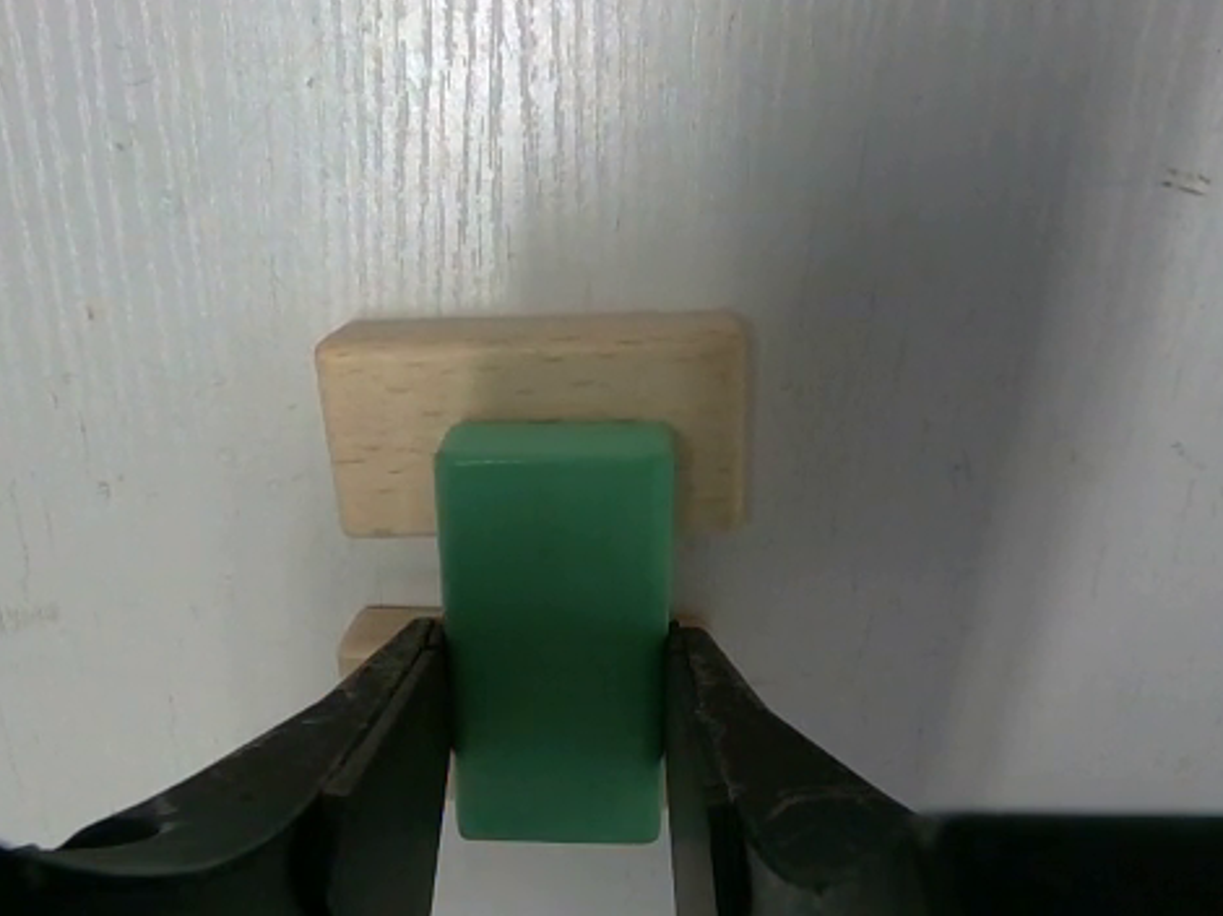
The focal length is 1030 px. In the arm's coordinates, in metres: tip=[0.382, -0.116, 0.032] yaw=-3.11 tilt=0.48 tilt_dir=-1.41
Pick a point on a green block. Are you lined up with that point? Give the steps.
Green block: at (555, 511)
Spot straight below the gripper: (560, 650)
Error right in the picture ≈ 0.001 m
Error up in the picture ≈ 0.025 m
Picture right, in the arm's axes = (cos(yaw), sin(yaw)) = (cos(-3.11), sin(-3.11)) = (-1.000, -0.032)
Picture up, in the arm's axes = (-sin(yaw), cos(yaw)) = (0.032, -1.000)
Move = error right * picture right + error up * picture up = 0.001 * (-1.000, -0.032) + 0.025 * (0.032, -1.000) = (0.000, -0.025) m
Target = tip + move = (0.382, -0.116) + (0.000, -0.025) = (0.382, -0.141) m
Length of the move = sqrt(0.000^2 + (-0.025)^2) = 0.025 m
Lined up (within 0.02 m)? 0.025 >= 0.02, so no
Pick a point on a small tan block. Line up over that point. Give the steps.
Small tan block: at (399, 381)
Spot straight below the gripper: (560, 650)
Error right in the picture ≈ -0.022 m
Error up in the picture ≈ 0.038 m
Picture right, in the arm's axes = (cos(yaw), sin(yaw)) = (cos(-3.11), sin(-3.11)) = (-1.000, -0.032)
Picture up, in the arm's axes = (-sin(yaw), cos(yaw)) = (0.032, -1.000)
Move = error right * picture right + error up * picture up = -0.022 * (-1.000, -0.032) + 0.038 * (0.032, -1.000) = (0.023, -0.037) m
Target = tip + move = (0.382, -0.116) + (0.023, -0.037) = (0.405, -0.153) m
Length of the move = sqrt(0.023^2 + (-0.037)^2) = 0.044 m
Lined up before moving (within 0.02 m)? 0.044 >= 0.02, so no
